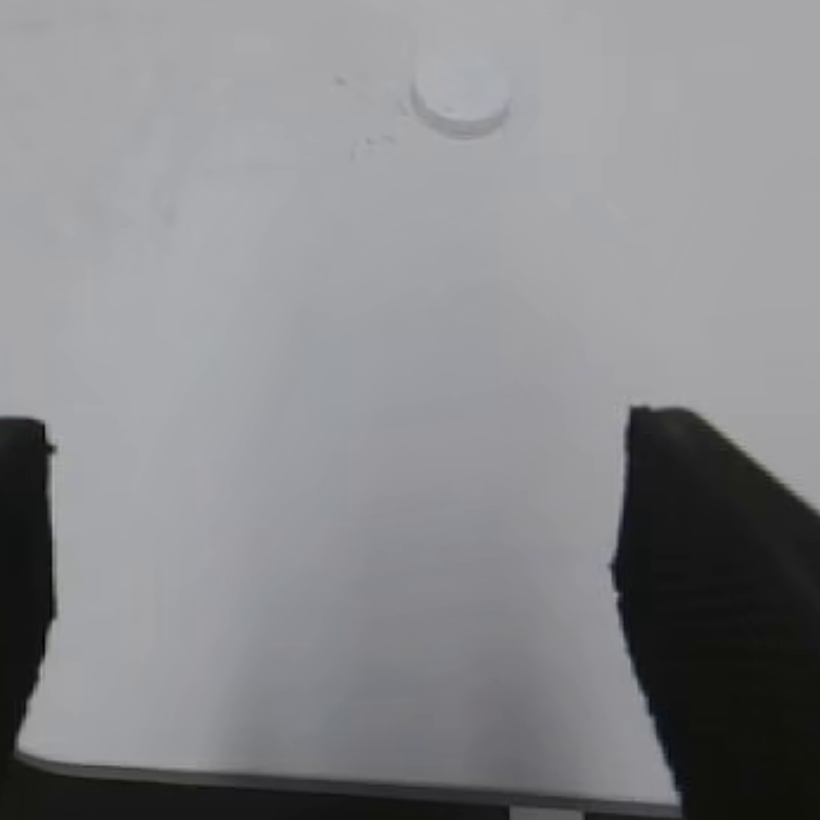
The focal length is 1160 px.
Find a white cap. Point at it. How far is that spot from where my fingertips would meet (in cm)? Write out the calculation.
Where the fingertips would meet: pixel (342, 501), depth: about 12.1 cm
White cap: pixel (460, 93), depth: about 47.7 cm
Ahead = object depth - fingertip depth = 47.7 - 12.1 = 35.6 cm
Right of the fingertips: about 4.5 cm
Down from the fingertips: about -9.3 cm
Distance = sqrt(ahead^2 + right^2 + down^2) = sqrt(35.6^2 + 4.5^2 + (-9.3)^2) = 37.1 cm
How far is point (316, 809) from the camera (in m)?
0.346
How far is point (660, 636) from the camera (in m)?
0.110
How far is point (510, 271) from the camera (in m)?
0.433
